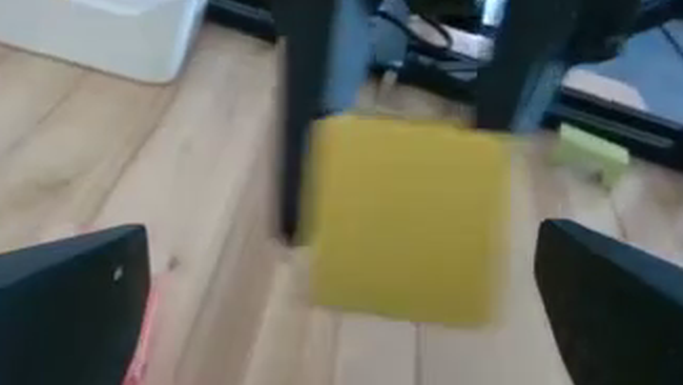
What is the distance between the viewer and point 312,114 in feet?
0.47

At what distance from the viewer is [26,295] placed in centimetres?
7.0

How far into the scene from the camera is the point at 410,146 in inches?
4.05

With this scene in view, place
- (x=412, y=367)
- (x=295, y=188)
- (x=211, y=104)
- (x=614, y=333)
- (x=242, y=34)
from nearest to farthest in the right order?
(x=614, y=333) → (x=295, y=188) → (x=412, y=367) → (x=211, y=104) → (x=242, y=34)

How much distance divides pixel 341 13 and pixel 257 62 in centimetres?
47.8

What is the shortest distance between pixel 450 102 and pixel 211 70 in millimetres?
234

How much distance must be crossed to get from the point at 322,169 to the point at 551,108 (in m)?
0.62

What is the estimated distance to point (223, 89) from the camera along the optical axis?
555 mm

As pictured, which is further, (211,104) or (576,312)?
(211,104)

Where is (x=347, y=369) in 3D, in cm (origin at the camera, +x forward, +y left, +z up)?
(37.4, -0.2, -9.3)

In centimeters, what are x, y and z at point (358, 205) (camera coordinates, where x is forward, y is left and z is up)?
(10.4, -0.2, -0.2)

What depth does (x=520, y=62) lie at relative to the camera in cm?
13.8

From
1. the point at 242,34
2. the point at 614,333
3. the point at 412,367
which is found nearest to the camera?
the point at 614,333

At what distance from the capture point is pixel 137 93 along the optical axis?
51.4cm

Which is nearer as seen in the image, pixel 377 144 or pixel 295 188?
pixel 377 144

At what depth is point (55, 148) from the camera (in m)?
0.43

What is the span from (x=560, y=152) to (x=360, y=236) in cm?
56.1

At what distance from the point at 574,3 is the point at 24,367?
0.12 meters

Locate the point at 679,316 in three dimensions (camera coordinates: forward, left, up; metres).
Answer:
(0.078, -0.036, -0.013)

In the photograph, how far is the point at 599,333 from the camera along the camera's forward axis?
94 mm

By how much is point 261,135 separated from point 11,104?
0.18m

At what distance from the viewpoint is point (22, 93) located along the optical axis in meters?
0.47

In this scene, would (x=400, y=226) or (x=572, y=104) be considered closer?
(x=400, y=226)
